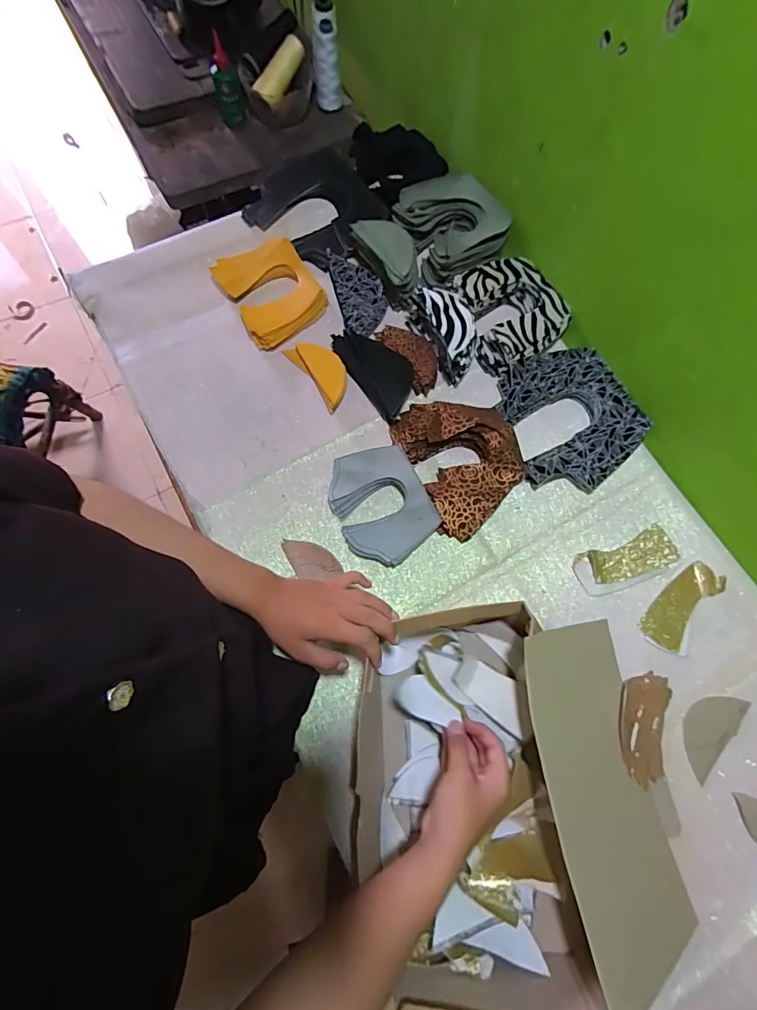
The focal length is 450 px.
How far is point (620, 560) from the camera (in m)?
0.576
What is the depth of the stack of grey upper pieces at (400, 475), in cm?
57.8
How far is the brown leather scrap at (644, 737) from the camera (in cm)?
51.7
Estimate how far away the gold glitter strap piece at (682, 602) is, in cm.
56.1
